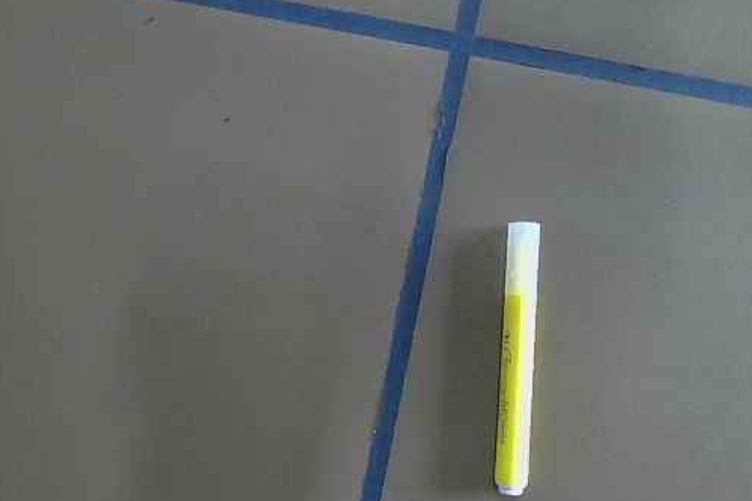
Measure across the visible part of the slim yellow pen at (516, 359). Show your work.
Physical span: about 13.4 cm
Opposite edges: (510, 495), (524, 222)
Span in pixels = sqrt((524 - 510)^2 + (495 - 222)^2) = 273 px
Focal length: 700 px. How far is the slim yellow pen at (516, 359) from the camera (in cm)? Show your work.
Depth = focal length * physical span / span in pixels = 700 * 13.4 / 273 = 34.4 cm
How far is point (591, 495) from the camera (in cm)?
35.0
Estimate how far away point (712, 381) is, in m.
0.35
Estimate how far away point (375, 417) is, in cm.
35.2
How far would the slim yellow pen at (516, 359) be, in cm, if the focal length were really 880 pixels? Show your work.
Depth = focal length * physical span / span in pixels = 880 * 13.4 / 273 = 43.2 cm
